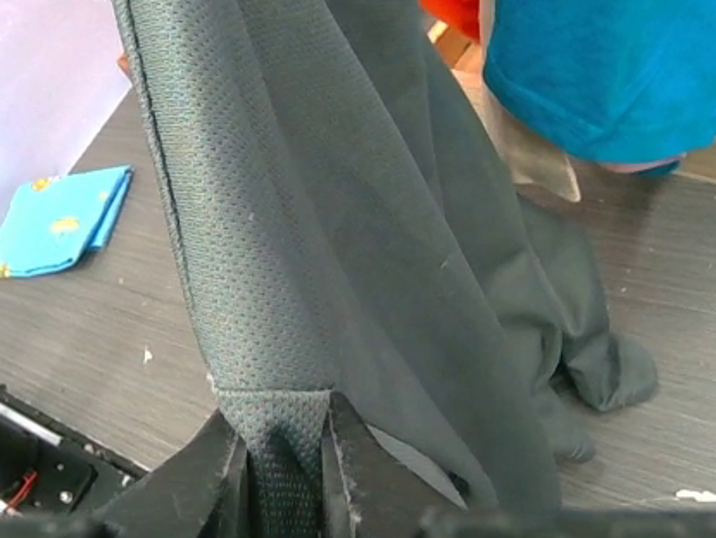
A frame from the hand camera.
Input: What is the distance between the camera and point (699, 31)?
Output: Looks like 0.338 meters.
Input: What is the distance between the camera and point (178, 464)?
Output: Looks like 0.094 meters.
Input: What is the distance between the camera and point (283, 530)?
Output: Looks like 0.115 meters.
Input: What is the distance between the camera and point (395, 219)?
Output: Looks like 0.204 meters.
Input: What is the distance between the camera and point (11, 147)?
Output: Looks like 0.901 meters.
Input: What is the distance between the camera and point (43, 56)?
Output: Looks like 0.918 meters.
